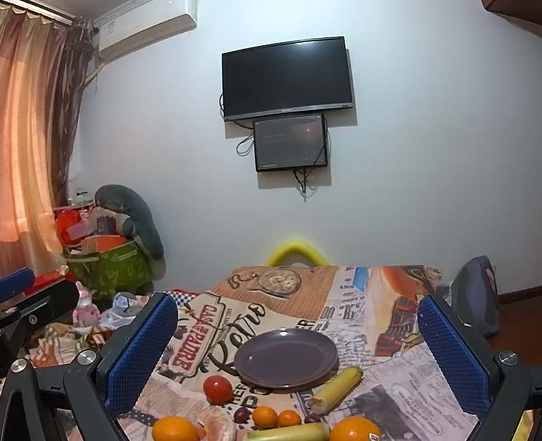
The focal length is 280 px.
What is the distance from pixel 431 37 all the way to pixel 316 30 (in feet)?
2.34

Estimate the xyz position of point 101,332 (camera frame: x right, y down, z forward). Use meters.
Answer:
(-0.505, 0.327, 0.686)

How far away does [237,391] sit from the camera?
425 mm

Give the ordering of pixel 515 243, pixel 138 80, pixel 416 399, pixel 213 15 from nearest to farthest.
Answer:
1. pixel 416 399
2. pixel 515 243
3. pixel 213 15
4. pixel 138 80

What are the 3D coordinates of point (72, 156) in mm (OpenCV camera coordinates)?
(-1613, -496, 1843)

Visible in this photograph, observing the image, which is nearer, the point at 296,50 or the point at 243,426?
the point at 243,426

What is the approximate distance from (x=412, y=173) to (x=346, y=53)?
77.1cm

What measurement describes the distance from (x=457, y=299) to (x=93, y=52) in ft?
10.46

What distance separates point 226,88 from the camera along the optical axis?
1.51 metres

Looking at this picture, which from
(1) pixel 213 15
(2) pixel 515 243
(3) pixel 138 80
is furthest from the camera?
(3) pixel 138 80

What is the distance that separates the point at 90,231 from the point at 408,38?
224.1cm

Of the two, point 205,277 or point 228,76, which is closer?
point 228,76

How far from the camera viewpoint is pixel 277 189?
63.22 inches

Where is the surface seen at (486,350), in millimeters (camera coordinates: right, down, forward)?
(68, 43, 66)

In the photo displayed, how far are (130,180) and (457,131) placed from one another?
212.7 cm

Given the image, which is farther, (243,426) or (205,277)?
(205,277)

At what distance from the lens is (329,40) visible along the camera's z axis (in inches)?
52.80

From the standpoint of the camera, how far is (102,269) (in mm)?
1424

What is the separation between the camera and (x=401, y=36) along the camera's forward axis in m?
1.30

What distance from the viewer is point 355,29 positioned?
135.5cm

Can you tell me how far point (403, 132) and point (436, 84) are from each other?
0.38 metres

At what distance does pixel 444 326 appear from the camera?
87 mm

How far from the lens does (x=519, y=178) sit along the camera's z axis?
1.26m
